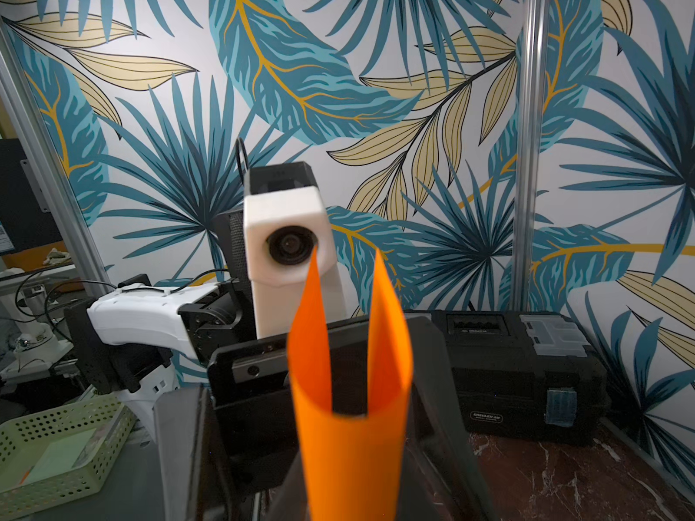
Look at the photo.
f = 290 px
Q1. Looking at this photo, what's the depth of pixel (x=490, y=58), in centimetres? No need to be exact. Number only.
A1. 63

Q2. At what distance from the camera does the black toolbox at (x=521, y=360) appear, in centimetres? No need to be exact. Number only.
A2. 56

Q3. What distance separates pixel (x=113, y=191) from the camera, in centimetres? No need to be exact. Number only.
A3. 60

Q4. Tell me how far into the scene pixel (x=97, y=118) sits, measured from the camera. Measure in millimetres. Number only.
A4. 557

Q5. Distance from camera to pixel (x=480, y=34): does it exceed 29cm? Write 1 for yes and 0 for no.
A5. 1

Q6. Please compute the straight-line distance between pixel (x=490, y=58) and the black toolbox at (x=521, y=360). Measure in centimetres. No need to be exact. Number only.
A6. 59

